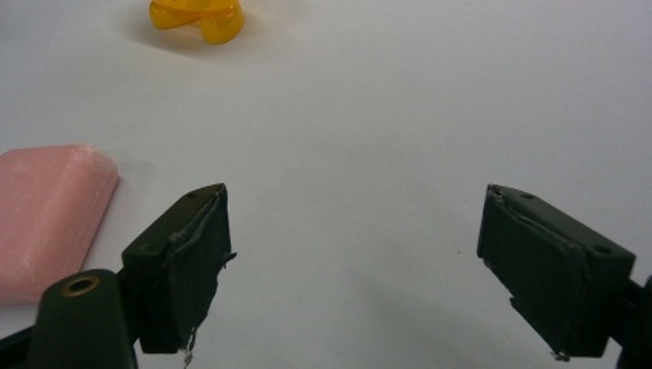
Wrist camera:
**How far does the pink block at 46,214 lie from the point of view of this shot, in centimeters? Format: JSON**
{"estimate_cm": 14.6}

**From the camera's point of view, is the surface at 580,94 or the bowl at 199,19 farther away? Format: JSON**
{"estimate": "bowl at 199,19"}

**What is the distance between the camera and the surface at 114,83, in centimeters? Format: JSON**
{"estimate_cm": 24.7}

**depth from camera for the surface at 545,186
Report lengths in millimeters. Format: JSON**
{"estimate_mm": 173}

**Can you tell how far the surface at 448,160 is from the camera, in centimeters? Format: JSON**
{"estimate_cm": 18.6}

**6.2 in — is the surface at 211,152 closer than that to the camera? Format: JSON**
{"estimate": false}

